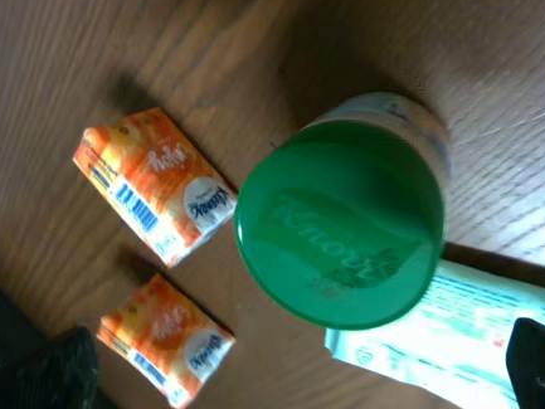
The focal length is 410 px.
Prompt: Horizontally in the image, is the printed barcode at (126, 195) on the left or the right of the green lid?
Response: left

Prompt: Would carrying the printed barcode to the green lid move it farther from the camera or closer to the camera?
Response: closer

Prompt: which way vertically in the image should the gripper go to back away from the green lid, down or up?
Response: down

